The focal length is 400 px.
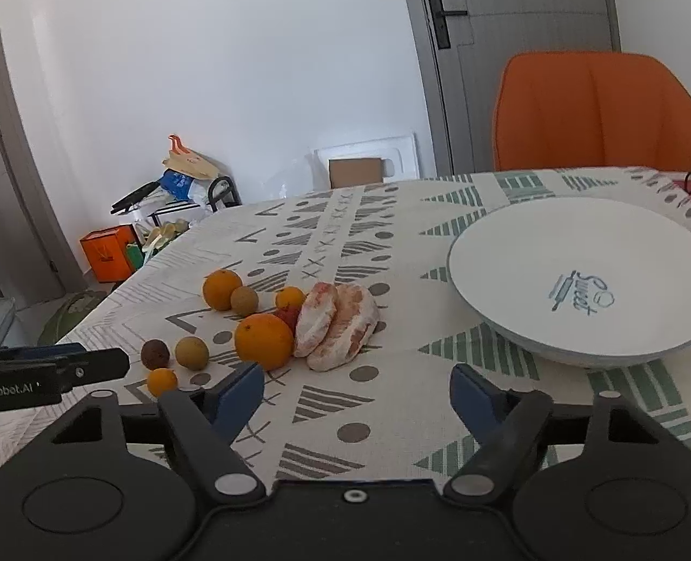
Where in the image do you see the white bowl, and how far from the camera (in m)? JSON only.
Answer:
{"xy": [506, 261], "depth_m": 0.301}

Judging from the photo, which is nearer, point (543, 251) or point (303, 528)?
point (303, 528)

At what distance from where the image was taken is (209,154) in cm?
191.1

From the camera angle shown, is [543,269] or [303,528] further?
[543,269]

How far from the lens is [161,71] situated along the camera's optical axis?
170.7cm

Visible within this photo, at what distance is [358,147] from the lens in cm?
171.7

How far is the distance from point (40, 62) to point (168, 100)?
1187mm

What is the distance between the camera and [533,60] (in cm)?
63.6

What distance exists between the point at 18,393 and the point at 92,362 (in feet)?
0.177

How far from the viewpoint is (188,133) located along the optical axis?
73.57 inches

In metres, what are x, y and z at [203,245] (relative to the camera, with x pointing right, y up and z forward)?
(-0.191, 0.046, 0.519)

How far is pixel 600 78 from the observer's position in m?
0.613

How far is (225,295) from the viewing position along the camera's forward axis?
0.349m

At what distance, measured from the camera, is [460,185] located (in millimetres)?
492

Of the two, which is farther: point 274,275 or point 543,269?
point 274,275

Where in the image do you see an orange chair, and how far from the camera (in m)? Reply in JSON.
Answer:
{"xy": [603, 110], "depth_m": 0.628}

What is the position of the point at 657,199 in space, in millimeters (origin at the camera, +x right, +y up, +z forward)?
(348, 89, 345)

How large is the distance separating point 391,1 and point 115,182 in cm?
184.9

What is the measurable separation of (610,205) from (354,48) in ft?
4.977

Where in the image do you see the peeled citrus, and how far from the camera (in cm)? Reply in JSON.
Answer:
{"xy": [338, 325], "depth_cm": 28.2}
